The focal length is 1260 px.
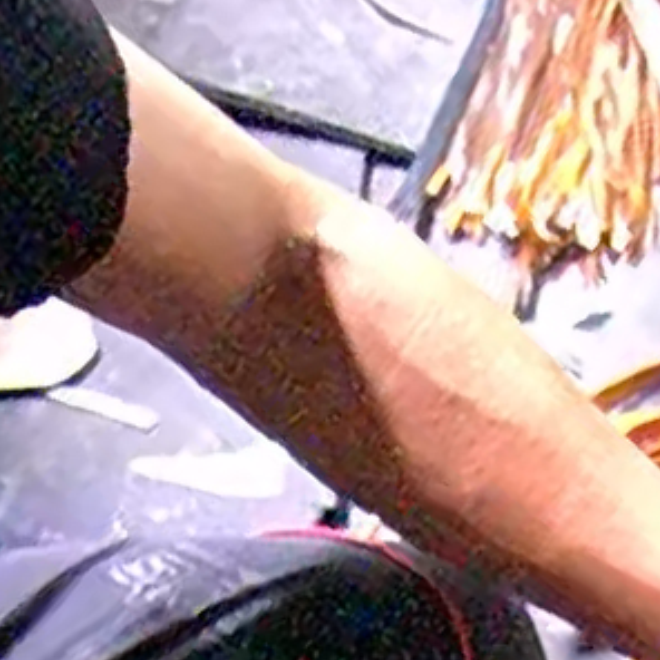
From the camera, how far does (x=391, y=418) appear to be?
388 mm

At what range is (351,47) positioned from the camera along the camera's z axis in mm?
949

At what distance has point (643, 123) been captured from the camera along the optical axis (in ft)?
2.71

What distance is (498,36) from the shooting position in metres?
0.96

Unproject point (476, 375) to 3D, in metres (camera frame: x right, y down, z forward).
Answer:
(0.045, 0.014, 0.388)

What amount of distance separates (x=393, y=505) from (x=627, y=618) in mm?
81

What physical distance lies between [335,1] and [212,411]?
1.441ft

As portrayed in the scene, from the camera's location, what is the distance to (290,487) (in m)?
0.62

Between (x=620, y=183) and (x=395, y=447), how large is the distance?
44.8 centimetres

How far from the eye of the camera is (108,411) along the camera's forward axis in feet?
2.20

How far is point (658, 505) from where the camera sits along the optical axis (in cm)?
38.3

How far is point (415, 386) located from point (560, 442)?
4.8cm

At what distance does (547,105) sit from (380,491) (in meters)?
0.53

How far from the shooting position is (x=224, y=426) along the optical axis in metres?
0.66

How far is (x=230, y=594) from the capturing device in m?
0.45

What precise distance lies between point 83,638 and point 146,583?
1.14 inches

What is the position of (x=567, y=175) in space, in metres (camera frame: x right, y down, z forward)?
(0.154, -0.100, 0.808)

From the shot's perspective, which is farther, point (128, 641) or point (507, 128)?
point (507, 128)

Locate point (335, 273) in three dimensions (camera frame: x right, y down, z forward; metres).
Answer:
(0.002, -0.017, 0.384)

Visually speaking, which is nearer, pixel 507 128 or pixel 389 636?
pixel 389 636
